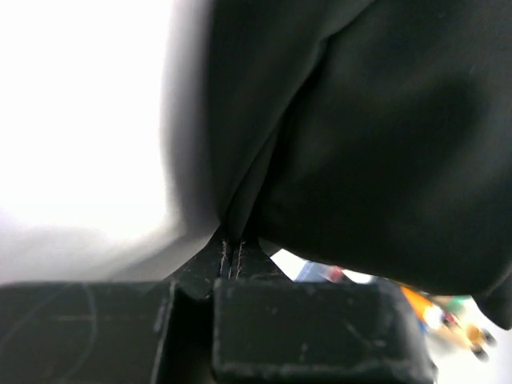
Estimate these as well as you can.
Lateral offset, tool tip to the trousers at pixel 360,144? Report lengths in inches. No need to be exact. right by 2 in
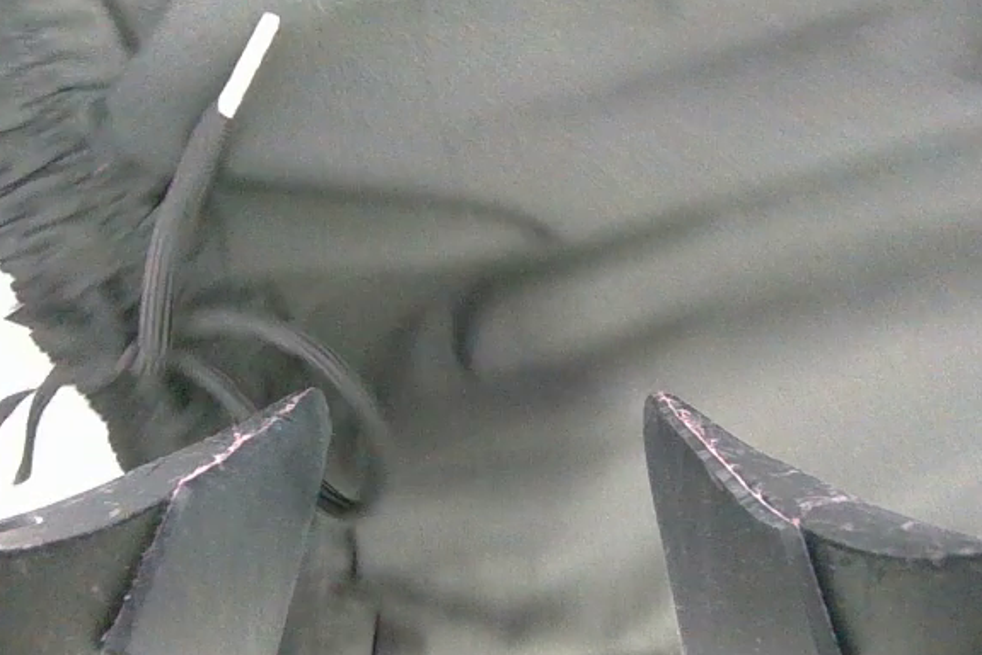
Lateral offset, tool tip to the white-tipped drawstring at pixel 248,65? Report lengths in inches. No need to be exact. left by 2 in
